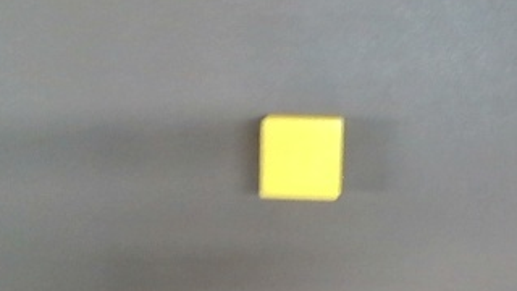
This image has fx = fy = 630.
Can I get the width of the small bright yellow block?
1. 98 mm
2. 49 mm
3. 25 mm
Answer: 2
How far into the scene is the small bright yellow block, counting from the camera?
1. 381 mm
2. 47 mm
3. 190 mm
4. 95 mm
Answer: 1
